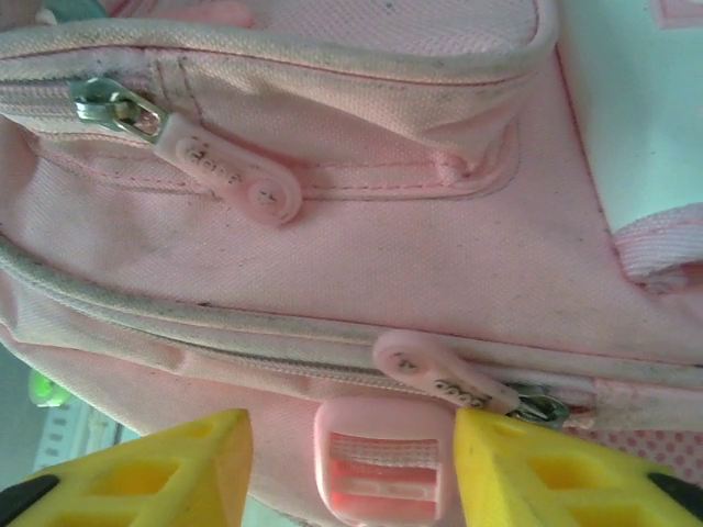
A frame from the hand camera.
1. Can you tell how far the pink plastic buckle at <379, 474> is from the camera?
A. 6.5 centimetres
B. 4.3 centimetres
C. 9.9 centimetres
C.
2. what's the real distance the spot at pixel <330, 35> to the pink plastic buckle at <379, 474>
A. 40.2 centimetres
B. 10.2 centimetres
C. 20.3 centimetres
B.
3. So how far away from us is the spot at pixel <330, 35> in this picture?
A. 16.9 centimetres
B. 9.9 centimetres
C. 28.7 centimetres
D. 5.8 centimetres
B.
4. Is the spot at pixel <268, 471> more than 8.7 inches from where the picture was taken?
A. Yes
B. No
B.
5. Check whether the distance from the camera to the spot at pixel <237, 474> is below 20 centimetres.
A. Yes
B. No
A.
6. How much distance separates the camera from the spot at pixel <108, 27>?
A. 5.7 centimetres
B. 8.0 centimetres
B.
